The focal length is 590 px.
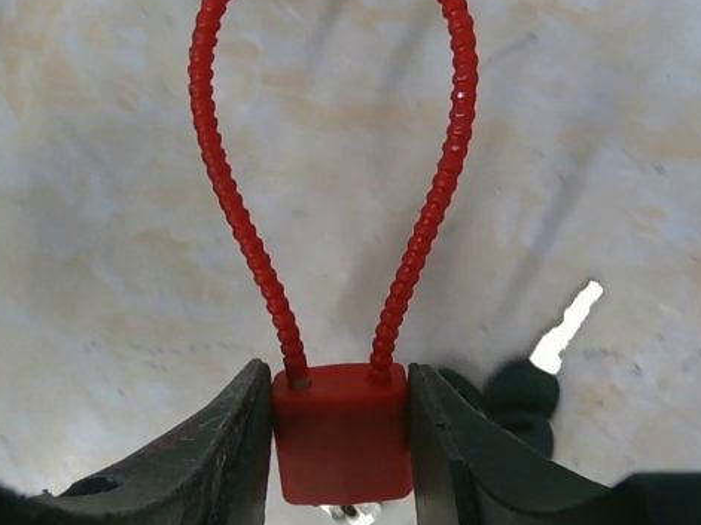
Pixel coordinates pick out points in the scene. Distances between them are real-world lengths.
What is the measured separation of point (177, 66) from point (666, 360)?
0.596 feet

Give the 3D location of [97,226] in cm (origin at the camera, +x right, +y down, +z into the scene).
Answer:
(-9.1, -1.3, 21.1)

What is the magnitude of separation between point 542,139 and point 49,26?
170 millimetres

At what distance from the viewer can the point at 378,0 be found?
0.180m

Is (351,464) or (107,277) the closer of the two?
(351,464)

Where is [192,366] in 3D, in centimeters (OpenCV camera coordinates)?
(-5.7, 3.8, 21.0)

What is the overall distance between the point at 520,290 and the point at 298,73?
3.85 inches

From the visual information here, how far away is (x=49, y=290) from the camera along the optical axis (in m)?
0.219

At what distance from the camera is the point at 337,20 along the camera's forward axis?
184 millimetres

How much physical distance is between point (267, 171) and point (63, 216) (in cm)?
8.0

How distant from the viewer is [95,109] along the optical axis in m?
0.206

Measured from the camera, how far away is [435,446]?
99 millimetres

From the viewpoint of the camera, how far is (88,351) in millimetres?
219

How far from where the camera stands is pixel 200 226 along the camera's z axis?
0.664 feet

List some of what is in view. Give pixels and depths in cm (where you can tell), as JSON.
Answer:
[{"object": "small cable padlock", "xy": [341, 442]}, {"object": "black-headed key", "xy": [538, 382], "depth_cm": 17.8}]

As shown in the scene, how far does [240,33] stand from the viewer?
191 millimetres

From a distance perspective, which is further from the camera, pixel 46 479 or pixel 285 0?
pixel 46 479

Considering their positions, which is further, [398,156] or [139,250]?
[139,250]
